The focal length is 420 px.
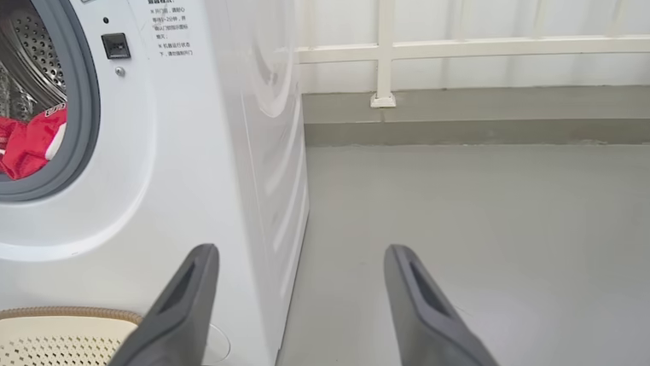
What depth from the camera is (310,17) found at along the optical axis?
1260mm

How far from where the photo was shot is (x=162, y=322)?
7.5 centimetres

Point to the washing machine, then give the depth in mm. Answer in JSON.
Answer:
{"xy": [219, 138], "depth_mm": 376}

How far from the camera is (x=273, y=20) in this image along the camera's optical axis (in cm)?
54.3

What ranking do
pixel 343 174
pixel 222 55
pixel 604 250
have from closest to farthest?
pixel 222 55, pixel 604 250, pixel 343 174

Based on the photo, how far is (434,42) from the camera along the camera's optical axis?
4.052 ft

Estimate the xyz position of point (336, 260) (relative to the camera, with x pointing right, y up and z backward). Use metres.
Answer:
(0.021, -0.150, -0.797)

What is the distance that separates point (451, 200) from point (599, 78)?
72.6 cm

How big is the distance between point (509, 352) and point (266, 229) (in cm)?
38.9

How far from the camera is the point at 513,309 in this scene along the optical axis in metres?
0.66

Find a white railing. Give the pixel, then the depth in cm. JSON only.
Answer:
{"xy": [554, 45], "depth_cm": 121.1}

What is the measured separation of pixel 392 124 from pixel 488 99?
1.028 feet

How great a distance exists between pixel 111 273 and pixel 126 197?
110 millimetres

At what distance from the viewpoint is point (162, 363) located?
6.9 centimetres

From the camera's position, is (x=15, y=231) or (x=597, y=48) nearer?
(x=15, y=231)

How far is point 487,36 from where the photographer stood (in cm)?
126.4

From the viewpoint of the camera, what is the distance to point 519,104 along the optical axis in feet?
4.04

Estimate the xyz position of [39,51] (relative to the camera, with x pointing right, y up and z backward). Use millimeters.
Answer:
(-510, 237, -725)
